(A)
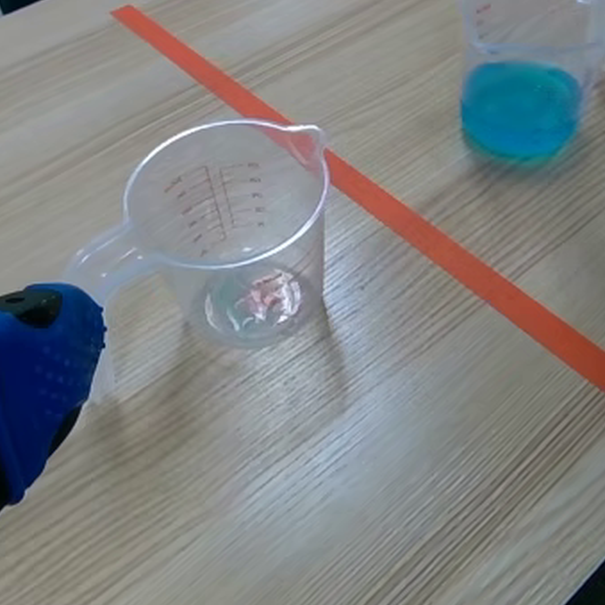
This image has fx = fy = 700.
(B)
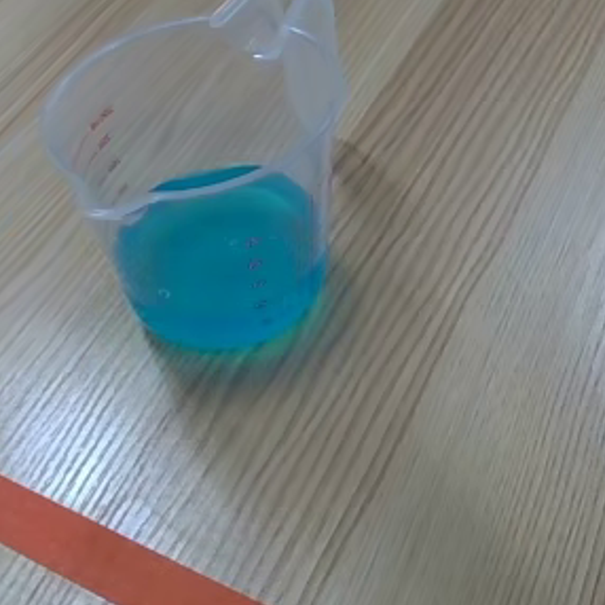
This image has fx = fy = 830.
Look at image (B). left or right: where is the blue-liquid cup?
left
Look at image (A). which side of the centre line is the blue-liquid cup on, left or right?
right
